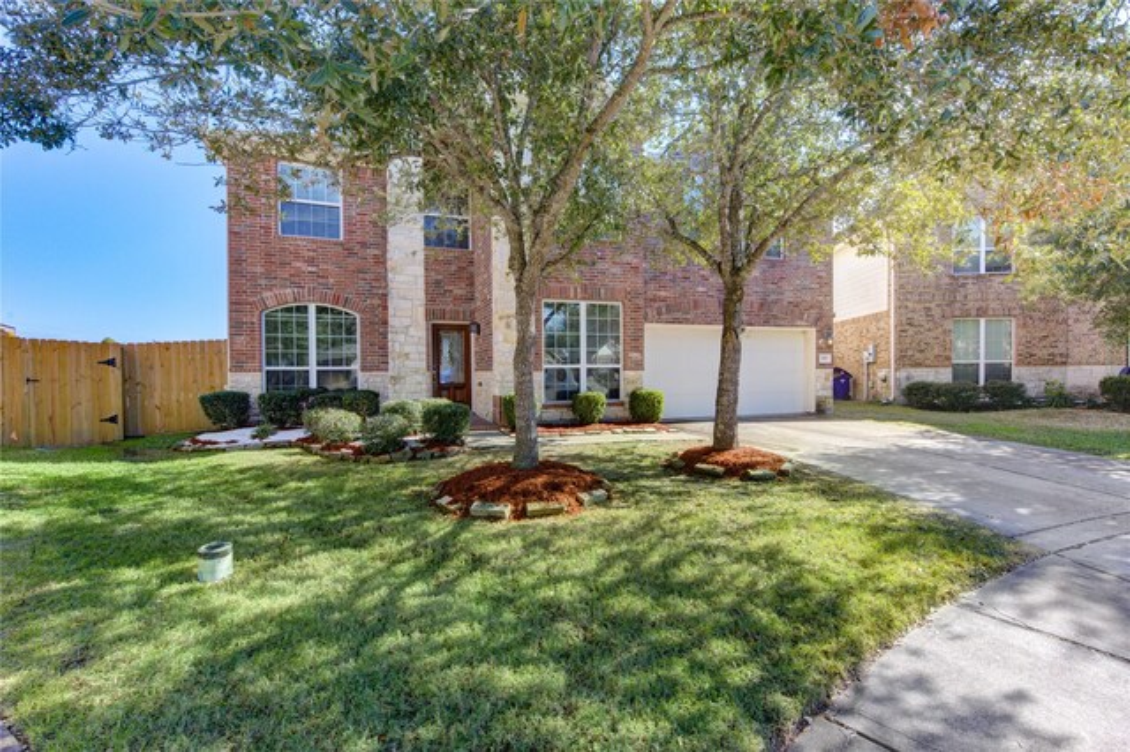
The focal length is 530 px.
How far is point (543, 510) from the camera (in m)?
4.82
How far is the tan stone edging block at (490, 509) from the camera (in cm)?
472.7
